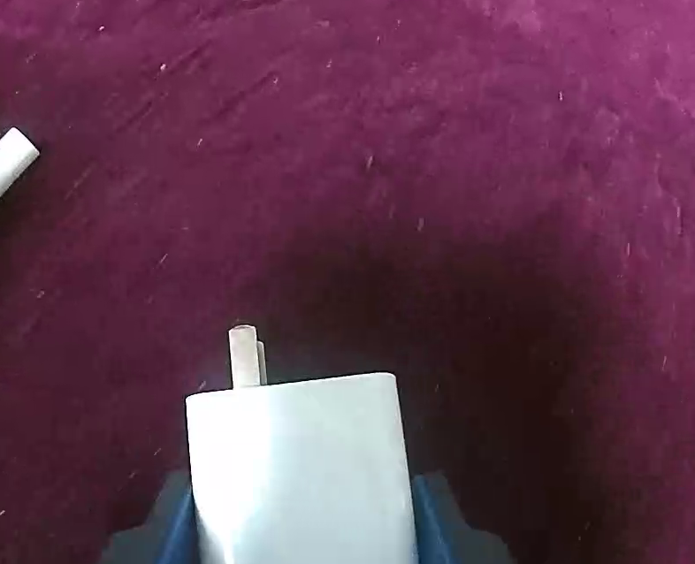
the spot at pixel <651, 344> z-depth (centimeters): 15.5
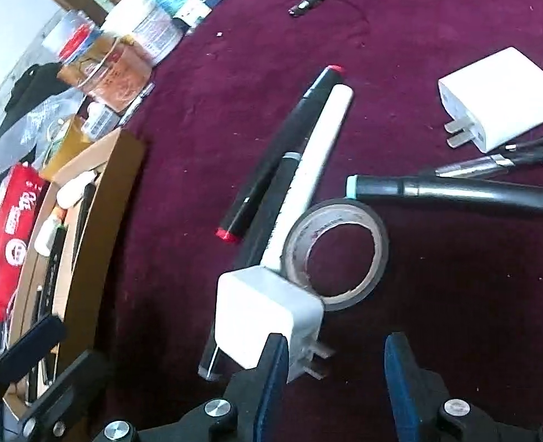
the spot at pixel <308, 103> z-depth (centimeters): 22.5
